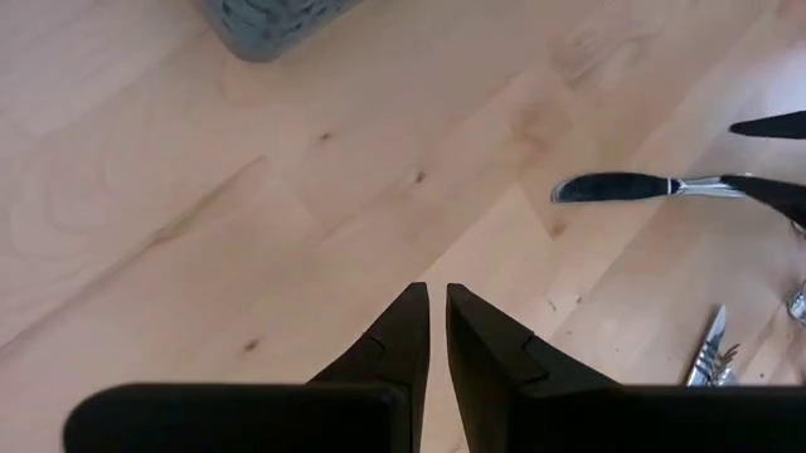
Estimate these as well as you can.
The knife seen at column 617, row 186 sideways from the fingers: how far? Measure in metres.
right 0.126

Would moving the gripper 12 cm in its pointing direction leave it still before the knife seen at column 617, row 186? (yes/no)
yes

